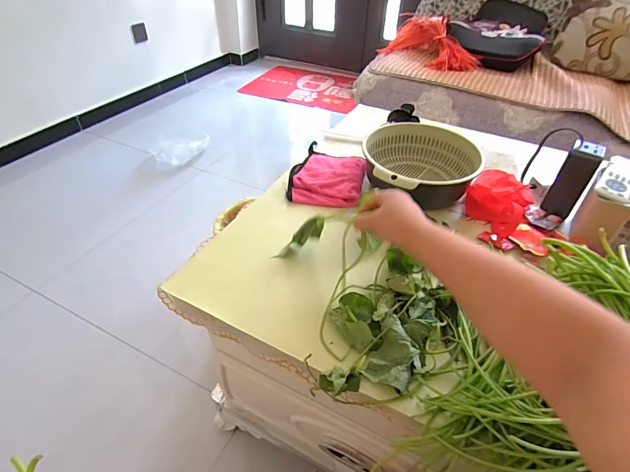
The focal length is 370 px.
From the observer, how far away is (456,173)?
76.7 cm

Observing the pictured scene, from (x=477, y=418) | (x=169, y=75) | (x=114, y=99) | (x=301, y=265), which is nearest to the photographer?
(x=477, y=418)

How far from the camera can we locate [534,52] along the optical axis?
1.484 m

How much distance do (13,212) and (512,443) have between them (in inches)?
84.55

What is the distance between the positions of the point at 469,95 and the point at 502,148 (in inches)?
21.44

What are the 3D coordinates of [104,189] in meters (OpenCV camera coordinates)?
(-1.233, -0.271, 2.194)

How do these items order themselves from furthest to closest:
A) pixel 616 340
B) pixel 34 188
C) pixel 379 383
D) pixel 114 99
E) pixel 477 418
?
1. pixel 114 99
2. pixel 34 188
3. pixel 379 383
4. pixel 477 418
5. pixel 616 340

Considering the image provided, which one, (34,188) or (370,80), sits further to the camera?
(34,188)

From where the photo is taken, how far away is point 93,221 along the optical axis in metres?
2.092

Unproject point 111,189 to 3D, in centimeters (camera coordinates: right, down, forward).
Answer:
(-120.4, -27.4, 222.3)

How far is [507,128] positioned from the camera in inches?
50.33

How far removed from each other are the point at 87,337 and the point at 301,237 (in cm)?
123.6

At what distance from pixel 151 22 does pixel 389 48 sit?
1.542 metres

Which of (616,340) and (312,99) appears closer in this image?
(616,340)

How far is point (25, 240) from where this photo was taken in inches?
71.39

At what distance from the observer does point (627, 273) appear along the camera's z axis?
1.438 ft

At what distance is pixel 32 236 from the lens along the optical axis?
1830 millimetres

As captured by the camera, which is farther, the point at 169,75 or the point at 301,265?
the point at 169,75

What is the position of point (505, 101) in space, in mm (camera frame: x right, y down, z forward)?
(651, -460, 1278)

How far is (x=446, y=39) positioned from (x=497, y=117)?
1.650 feet

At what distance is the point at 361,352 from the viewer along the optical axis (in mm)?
466

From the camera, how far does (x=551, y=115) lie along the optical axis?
1.226 m

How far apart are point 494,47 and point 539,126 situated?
20.37 inches
